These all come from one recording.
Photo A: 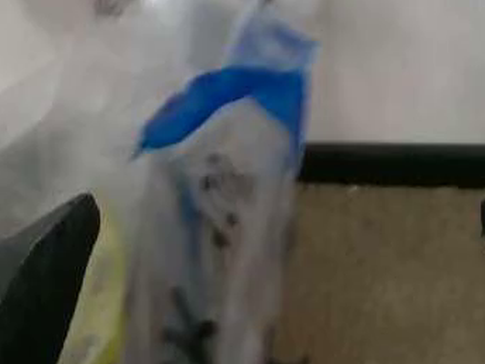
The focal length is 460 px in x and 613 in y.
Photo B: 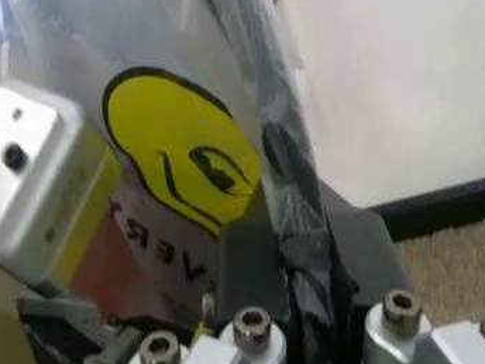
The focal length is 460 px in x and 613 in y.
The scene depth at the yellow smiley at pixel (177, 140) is 5.3 inches.
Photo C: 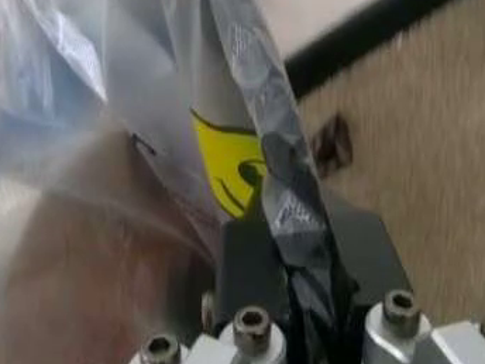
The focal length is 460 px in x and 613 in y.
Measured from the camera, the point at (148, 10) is 4.8 inches away.
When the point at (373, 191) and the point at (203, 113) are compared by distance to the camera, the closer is the point at (203, 113).
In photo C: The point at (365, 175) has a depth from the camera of 18.7 inches.
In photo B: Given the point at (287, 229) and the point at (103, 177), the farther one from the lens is the point at (103, 177).
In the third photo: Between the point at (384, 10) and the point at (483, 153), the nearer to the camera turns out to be the point at (483, 153).
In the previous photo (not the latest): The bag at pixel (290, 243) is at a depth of 4.0 inches.
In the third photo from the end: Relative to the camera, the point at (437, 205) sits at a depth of 20.2 inches.
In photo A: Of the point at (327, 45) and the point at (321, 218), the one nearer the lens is the point at (327, 45).
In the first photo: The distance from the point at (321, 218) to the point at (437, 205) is 5.2 inches.
